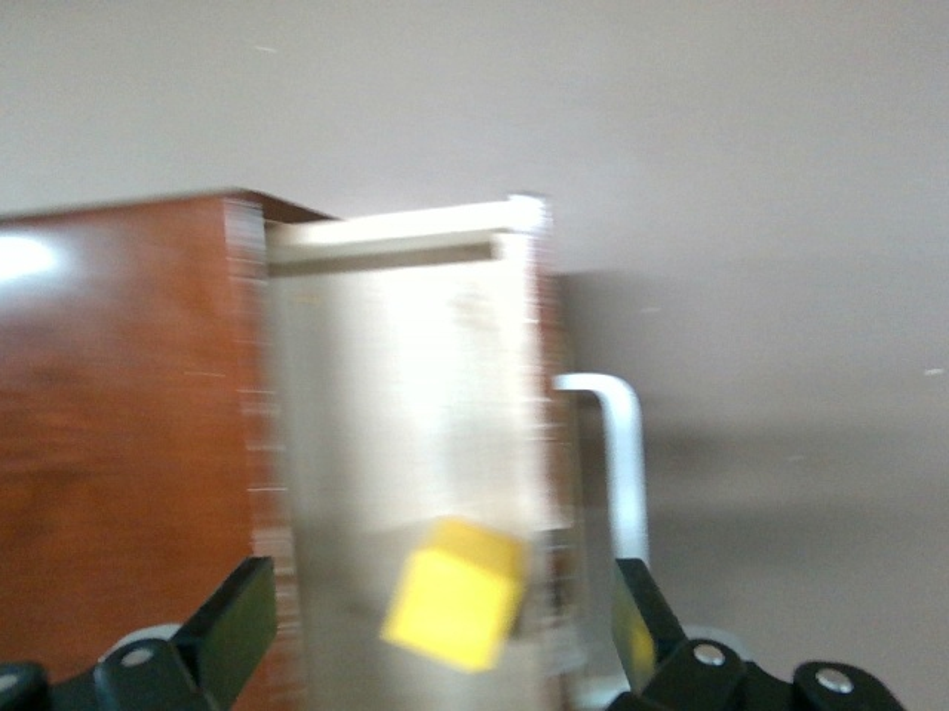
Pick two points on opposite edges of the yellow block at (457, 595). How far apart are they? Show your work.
Physical size ≈ 6.3 cm
Endpoints: (434, 658), (483, 527)
Apparent size = √((483 - 434)² + (658 - 527)²) = 140 px
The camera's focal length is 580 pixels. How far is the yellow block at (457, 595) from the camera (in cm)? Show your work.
Distance from the camera = focal length · physical size / apparent size = 580 · 6.3 / 140 = 26.1 cm
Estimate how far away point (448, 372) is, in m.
0.287
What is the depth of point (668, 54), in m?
0.386
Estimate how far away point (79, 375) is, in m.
0.261
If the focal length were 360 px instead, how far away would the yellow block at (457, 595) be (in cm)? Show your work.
Distance from the camera = focal length · physical size / apparent size = 360 · 6.3 / 140 = 16.2 cm
